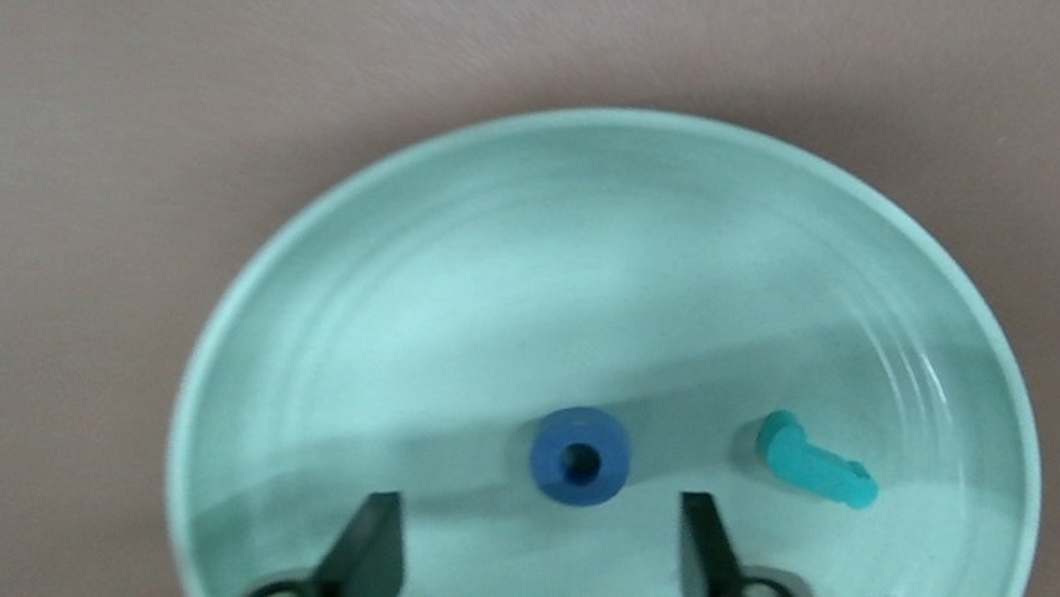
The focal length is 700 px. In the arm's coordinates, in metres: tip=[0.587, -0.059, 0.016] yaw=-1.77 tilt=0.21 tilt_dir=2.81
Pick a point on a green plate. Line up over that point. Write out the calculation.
Green plate: pixel (326, 288)
Spot straight below the gripper: (544, 495)
Error right in the picture ≈ -0.048 m
Error up in the picture ≈ 0.056 m
Picture right, in the arm's axes = (cos(yaw), sin(yaw)) = (cos(-1.77), sin(-1.77)) = (-0.198, -0.980)
Picture up, in the arm's axes = (-sin(yaw), cos(yaw)) = (0.980, -0.198)
Move = error right × picture right + error up × picture up = -0.048 × (-0.198, -0.980) + 0.056 × (0.980, -0.198) = (0.064, 0.036) m
Target = tip + move = (0.587, -0.059) + (0.064, 0.036) = (0.651, -0.023) m
Length of the move = √(0.064² + 0.036²) = 0.073 m
Lined up already (within 0.02 m)? 0.073 ≥ 0.02, so no
